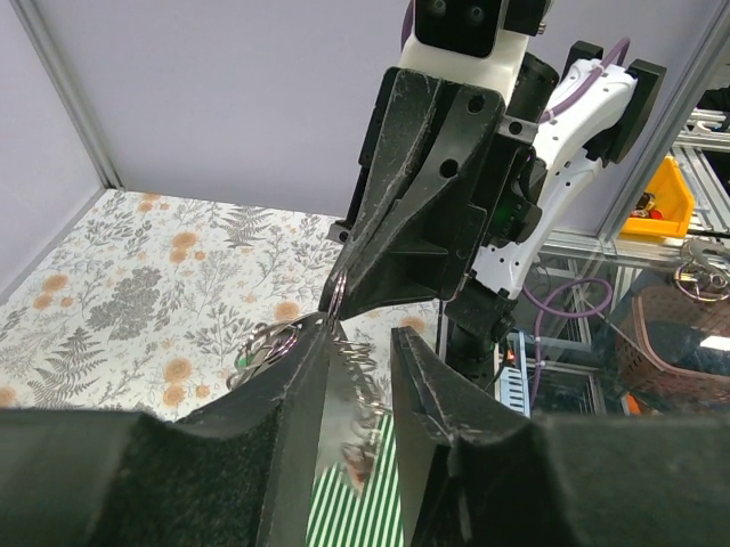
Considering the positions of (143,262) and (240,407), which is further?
(143,262)

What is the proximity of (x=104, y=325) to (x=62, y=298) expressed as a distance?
0.347ft

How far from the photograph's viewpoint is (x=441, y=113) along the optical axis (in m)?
0.201

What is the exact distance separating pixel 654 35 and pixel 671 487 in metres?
0.780

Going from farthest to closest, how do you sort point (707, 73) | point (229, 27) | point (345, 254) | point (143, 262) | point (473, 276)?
point (143, 262) > point (229, 27) > point (707, 73) > point (473, 276) > point (345, 254)

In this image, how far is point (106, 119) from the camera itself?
85.9 centimetres

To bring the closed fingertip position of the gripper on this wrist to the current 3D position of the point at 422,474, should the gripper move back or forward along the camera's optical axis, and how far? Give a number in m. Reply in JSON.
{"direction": "back", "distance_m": 0.084}

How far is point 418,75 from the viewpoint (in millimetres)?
202

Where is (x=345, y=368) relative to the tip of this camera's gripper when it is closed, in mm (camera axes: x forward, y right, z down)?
(13, -5, 14)

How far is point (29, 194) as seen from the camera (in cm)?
77.6

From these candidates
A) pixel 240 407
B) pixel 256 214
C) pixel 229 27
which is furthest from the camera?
pixel 256 214

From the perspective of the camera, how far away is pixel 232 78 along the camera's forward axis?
29.74 inches

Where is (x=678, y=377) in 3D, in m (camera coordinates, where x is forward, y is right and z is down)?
(0.653, 0.462, 0.147)

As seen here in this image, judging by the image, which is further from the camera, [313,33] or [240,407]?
[313,33]

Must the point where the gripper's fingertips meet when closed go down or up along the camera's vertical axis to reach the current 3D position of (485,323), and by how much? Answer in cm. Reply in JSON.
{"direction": "down", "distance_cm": 3.6}

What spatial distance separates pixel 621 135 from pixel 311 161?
0.540m

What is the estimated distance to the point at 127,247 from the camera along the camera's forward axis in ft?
2.647

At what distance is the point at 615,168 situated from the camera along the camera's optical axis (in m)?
0.748

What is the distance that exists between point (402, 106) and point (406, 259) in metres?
0.070

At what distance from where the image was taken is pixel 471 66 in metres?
0.214

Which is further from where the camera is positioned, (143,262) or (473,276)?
(143,262)

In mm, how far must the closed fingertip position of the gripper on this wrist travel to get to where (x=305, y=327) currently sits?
18

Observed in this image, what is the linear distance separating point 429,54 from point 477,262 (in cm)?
37.1

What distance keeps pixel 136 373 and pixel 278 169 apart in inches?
17.99

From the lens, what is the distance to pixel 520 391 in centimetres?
62.8

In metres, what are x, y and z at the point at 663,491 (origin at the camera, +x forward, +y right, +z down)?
(0.030, 0.020, 0.015)

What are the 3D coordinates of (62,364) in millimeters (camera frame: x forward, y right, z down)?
(643, -448, 124)
